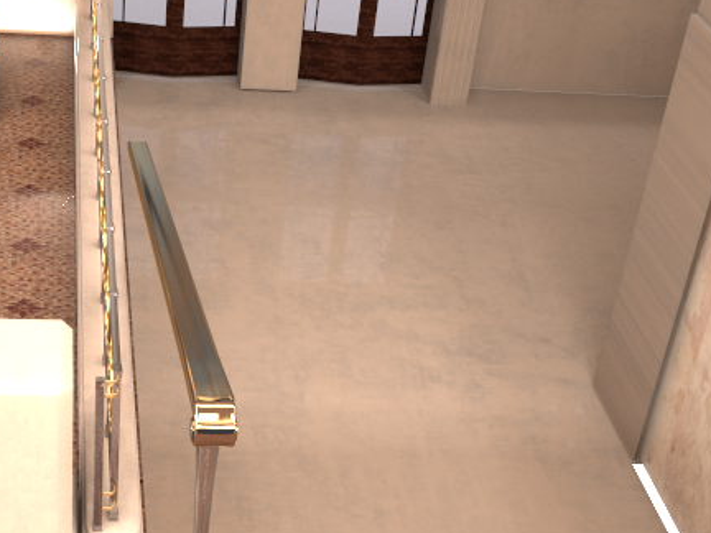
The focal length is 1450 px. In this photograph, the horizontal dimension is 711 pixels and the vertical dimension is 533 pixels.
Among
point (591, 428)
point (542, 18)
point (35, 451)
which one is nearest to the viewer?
point (35, 451)

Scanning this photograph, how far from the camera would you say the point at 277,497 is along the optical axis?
988cm

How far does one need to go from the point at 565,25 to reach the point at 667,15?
1171mm

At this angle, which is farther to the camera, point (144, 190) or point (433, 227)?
point (433, 227)

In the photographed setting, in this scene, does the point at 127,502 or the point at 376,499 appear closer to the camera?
the point at 127,502

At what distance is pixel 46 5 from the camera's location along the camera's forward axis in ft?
28.0

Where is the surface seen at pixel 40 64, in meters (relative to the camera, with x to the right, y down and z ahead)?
(-1.74, -1.10, 8.20)

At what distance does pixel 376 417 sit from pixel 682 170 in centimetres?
278

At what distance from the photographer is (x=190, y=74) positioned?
16457 millimetres

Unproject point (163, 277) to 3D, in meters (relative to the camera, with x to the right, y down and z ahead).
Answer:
(-0.70, 0.04, 5.36)

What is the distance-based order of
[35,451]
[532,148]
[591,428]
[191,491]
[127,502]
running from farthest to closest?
[532,148] → [591,428] → [191,491] → [127,502] → [35,451]

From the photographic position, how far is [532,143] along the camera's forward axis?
629 inches

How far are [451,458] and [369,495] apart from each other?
0.84 metres

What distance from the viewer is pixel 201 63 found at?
16440mm

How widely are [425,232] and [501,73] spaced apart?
4.02 metres

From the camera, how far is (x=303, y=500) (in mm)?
9880

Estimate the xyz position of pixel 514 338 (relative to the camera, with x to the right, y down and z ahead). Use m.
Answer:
(1.32, 0.61, 12.24)

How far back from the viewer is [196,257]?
1284cm

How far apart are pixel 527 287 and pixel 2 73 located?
6.22m

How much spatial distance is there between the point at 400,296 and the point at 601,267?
210 centimetres

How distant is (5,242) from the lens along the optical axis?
6.35m

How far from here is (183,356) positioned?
14.5 feet

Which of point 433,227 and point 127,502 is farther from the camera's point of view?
point 433,227
